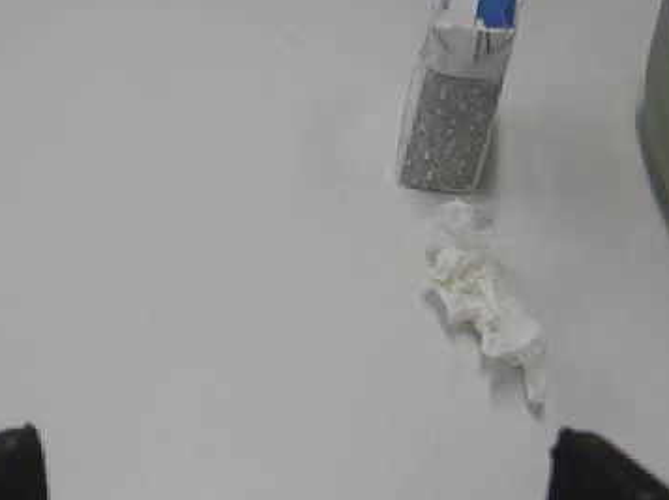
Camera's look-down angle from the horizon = 52°
